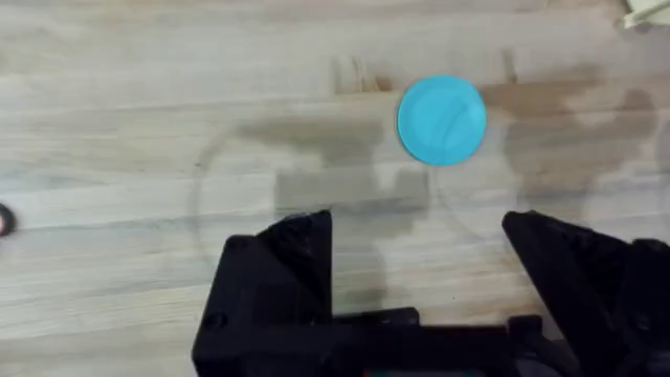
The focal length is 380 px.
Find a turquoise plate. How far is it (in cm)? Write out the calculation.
Position in the image: (440, 117)
Endpoints: (396, 120), (486, 120)
Size in pixels = 486 - 396 = 90 px
Actual size ≈ 11.7 cm
Depth = focal length · actual size / size in pixels = 380 · 11.7 / 90 = 49.4 cm
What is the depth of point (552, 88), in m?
0.500
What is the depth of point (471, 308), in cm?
52.4
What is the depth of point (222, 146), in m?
0.476
